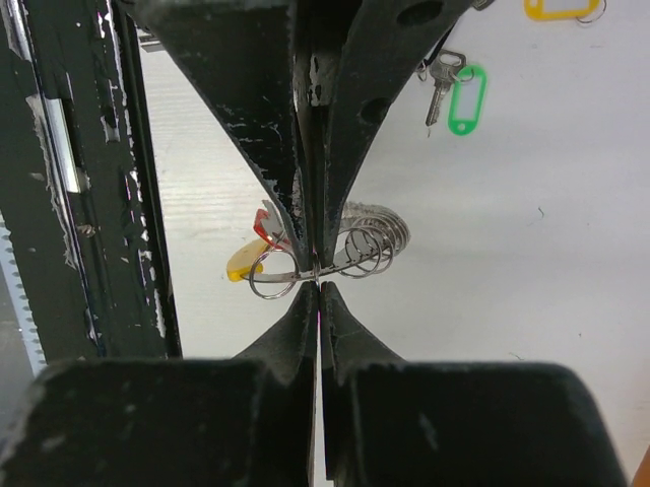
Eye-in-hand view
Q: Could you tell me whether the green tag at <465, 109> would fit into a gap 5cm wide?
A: yep
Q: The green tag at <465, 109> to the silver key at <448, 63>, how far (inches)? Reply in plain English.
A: A string stretched from the green tag at <465, 109> to the silver key at <448, 63> would measure 1.4in.
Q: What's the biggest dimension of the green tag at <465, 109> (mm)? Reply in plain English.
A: The span of the green tag at <465, 109> along its longest direction is 49mm.
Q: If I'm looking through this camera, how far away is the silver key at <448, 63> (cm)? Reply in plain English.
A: The camera sees the silver key at <448, 63> at a depth of 28.1cm.
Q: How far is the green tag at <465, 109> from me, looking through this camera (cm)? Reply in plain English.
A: In camera coordinates, the green tag at <465, 109> has a depth of 29.1cm.
